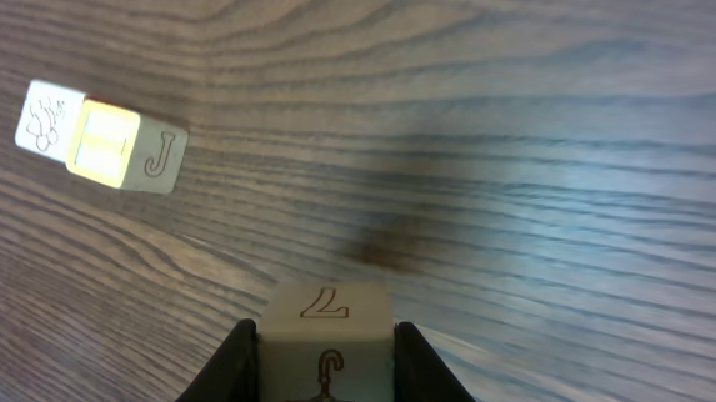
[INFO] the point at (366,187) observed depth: 6.3 inches.
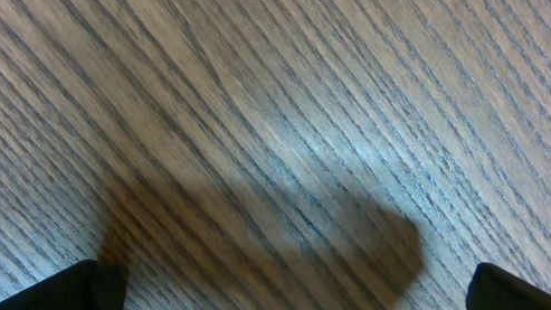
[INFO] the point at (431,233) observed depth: 4.3 inches.
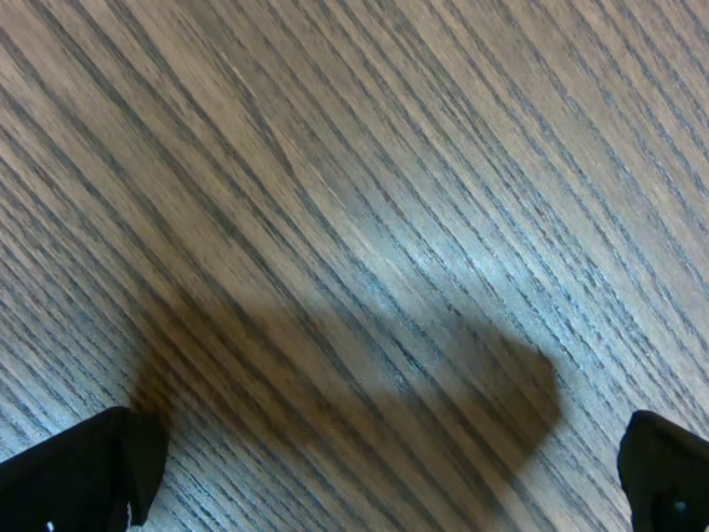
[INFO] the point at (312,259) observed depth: 3.9 inches.
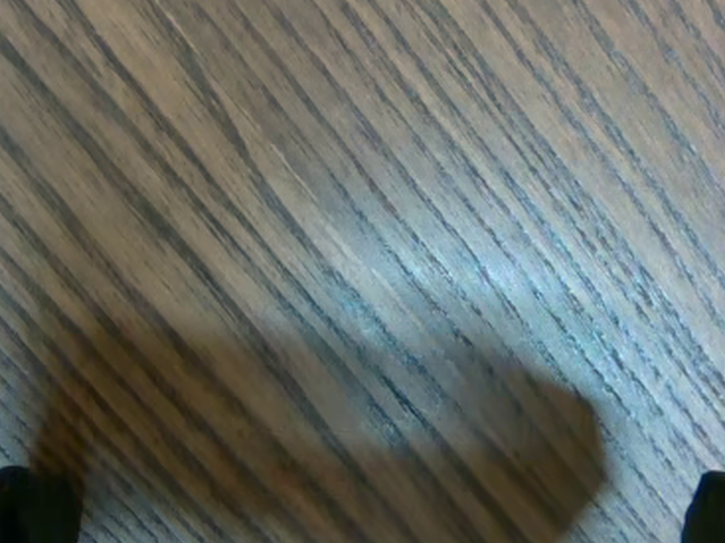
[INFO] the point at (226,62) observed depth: 3.8 inches.
